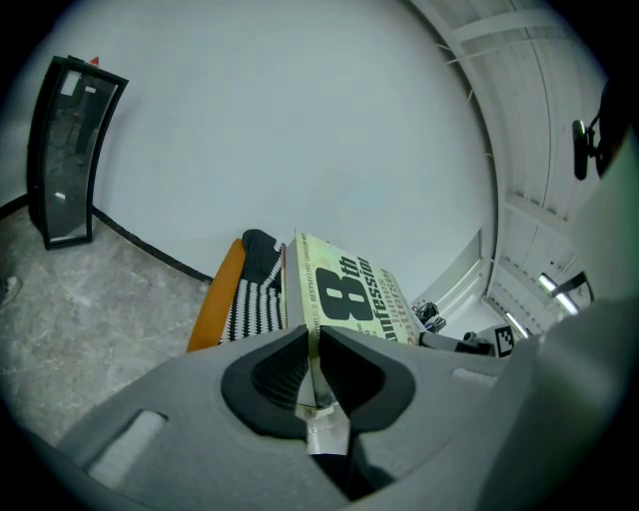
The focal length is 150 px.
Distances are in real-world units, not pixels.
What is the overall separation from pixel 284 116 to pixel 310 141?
7.70 inches

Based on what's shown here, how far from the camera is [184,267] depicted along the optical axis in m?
0.898

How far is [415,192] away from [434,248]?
29.80 inches

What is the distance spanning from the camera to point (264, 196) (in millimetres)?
814

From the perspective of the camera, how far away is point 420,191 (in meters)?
1.008

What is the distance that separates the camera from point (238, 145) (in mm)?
638

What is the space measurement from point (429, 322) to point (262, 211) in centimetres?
219.0

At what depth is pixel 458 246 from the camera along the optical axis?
1527 millimetres

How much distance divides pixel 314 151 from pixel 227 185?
1.718 feet

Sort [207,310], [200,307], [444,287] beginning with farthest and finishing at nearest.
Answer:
[444,287] > [200,307] > [207,310]

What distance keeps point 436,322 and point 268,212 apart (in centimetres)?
231.5

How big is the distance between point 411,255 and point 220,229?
1.626 meters

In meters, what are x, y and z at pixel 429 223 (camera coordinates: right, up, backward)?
(1.014, 0.286, -1.192)

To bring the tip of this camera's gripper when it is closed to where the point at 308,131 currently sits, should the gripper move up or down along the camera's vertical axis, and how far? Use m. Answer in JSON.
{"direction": "up", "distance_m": 0.722}

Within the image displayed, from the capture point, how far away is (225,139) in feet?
1.976

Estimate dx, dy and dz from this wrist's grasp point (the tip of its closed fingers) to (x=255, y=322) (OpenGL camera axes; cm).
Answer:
(-33.8, -30.1, -59.0)

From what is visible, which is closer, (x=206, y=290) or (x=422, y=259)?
(x=206, y=290)

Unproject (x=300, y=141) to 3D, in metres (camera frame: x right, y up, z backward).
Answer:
(-0.105, 0.615, -0.704)

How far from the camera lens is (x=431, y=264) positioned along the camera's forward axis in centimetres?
154.6

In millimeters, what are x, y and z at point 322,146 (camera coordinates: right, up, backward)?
(20, 608, -743)

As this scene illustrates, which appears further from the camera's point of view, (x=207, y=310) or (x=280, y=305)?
(x=280, y=305)

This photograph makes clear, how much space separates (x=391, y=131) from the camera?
748mm

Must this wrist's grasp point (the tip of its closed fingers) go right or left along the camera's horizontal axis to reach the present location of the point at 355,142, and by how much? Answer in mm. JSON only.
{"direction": "right", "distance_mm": 208}

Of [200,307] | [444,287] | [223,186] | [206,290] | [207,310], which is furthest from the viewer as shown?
[444,287]

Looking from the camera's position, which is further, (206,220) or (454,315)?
(454,315)

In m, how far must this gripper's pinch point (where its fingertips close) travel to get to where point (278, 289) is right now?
1.006

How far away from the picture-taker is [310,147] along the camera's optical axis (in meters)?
0.732
